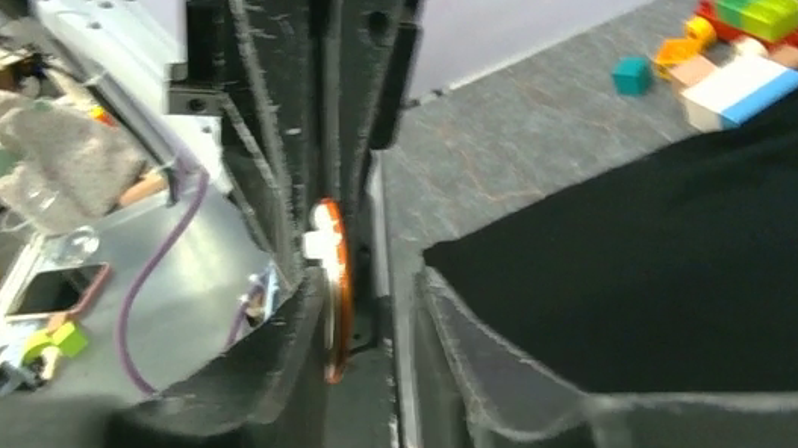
so is the black T-shirt at <686, 277> left of the tool tip or what
Answer yes or no. Answer: no
Determine the axial distance between the fingertips and the black T-shirt at <686, 277>. (Unit: m) Number only. Answer: 0.155
